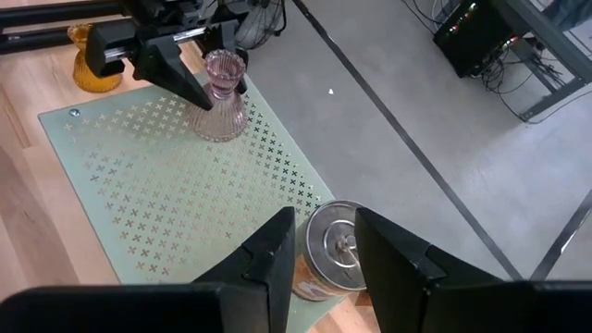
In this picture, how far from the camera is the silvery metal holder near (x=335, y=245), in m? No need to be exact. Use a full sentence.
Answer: The z-distance from the camera to the silvery metal holder near (x=335, y=245) is 0.24 m.
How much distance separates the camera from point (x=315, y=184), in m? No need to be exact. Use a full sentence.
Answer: The distance between the lens and point (x=315, y=184) is 0.36 m.
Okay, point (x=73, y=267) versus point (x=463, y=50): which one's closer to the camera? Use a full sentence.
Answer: In this photo, of point (x=73, y=267) and point (x=463, y=50), the one closer to the camera is point (x=73, y=267).
